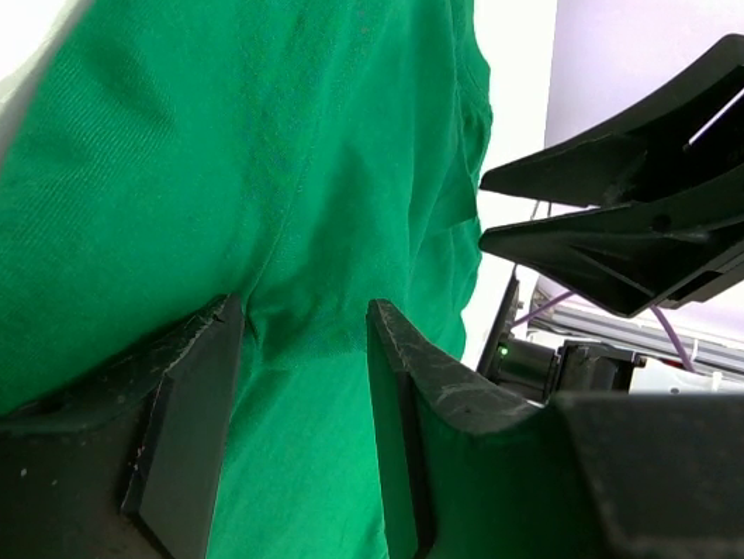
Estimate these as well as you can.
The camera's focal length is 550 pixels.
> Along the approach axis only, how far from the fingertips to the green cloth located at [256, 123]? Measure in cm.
Roughly 2.6 centimetres.
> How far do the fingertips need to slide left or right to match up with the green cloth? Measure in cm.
Left by 1.0 centimetres.
